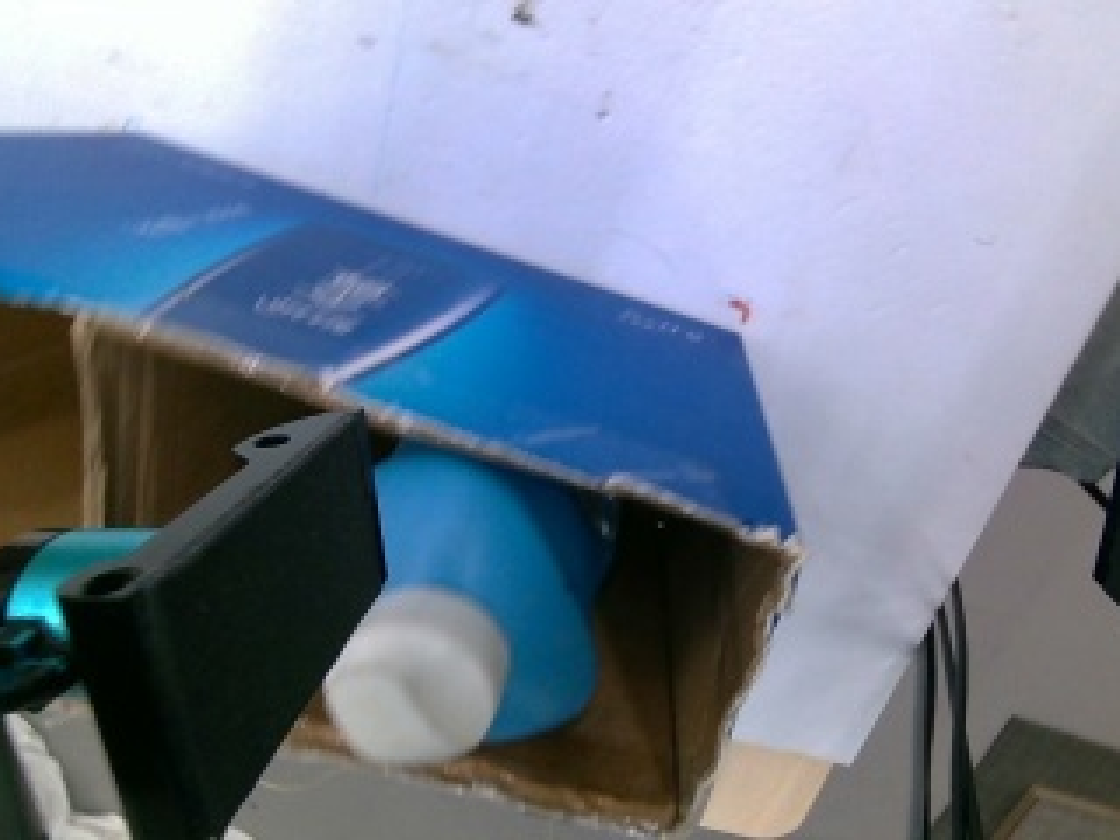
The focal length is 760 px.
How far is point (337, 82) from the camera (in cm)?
27.8
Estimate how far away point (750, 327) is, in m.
0.32
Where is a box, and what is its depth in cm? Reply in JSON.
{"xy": [267, 306], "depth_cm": 17.8}
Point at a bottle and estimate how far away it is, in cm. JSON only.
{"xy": [463, 670], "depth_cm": 14.1}
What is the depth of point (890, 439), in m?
0.34
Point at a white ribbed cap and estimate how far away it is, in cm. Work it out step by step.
Position in the image: (418, 677)
Edges: (379, 760), (460, 597)
Size in the image = √((460 − 379)² + (760 − 597)²) = 182 px
Physical size ≈ 3.5 cm
Depth = focal length × physical size / size in the image = 760 × 3.5 / 182 = 14.6 cm
